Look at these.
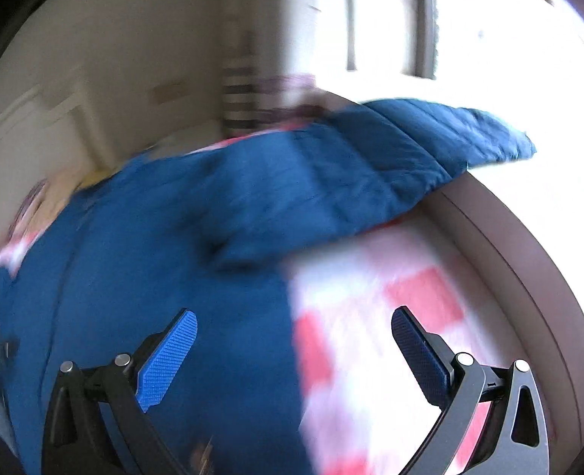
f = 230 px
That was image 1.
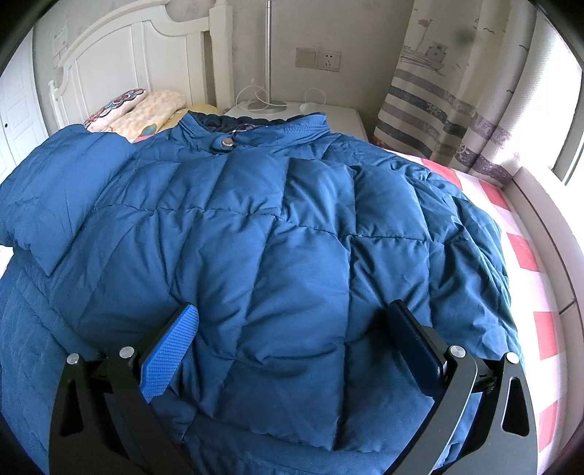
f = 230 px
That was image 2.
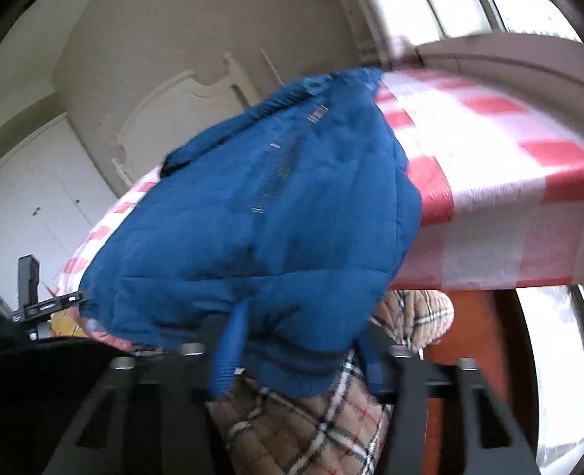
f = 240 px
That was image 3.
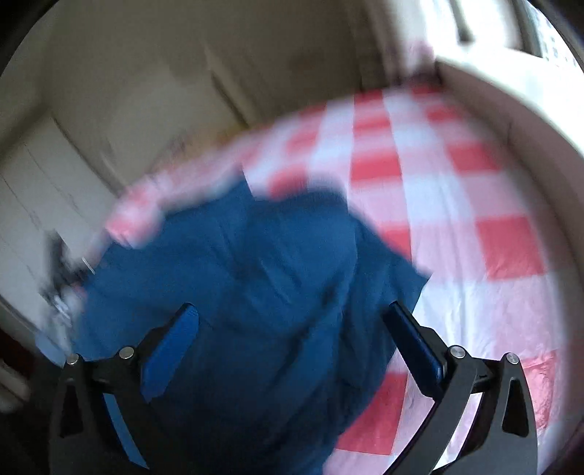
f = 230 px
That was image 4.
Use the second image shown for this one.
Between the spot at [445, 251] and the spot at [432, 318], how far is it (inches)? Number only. 1.7
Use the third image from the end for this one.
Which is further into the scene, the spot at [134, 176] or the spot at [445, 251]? spot at [134, 176]
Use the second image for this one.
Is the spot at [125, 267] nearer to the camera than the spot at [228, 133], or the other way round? spot at [125, 267]
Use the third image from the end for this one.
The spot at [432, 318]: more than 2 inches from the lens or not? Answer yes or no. yes
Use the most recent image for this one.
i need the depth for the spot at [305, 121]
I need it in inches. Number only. 14.9
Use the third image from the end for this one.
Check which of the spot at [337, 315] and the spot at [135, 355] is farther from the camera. spot at [337, 315]
